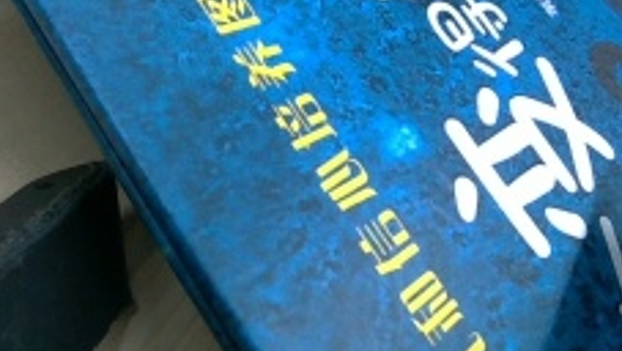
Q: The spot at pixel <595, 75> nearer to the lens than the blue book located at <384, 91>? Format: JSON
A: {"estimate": false}
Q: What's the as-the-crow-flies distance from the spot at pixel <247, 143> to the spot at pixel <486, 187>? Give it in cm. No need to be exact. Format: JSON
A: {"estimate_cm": 3}
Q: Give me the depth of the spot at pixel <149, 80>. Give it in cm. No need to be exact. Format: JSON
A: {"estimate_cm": 6}
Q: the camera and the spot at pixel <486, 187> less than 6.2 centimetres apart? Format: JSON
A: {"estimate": false}
